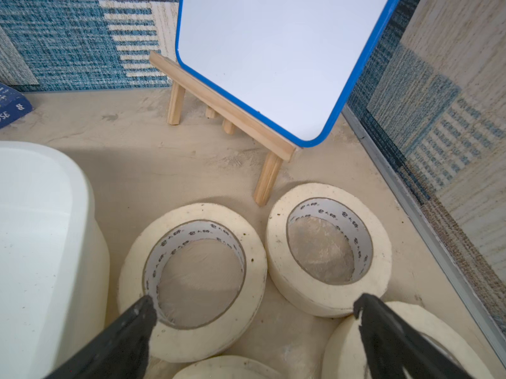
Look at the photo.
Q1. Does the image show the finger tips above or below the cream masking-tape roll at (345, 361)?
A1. Above.

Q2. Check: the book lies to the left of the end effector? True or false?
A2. True.

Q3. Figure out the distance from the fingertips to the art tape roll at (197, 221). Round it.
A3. 12 centimetres.

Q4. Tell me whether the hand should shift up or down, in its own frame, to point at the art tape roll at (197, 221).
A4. Down.

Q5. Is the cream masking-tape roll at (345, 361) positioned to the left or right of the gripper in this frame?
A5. Right.

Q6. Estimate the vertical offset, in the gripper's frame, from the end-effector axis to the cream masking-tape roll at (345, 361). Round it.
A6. Down: 8 centimetres.

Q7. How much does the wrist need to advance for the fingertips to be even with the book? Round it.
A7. 24 centimetres.

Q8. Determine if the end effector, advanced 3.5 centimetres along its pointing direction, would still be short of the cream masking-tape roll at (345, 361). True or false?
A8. False.

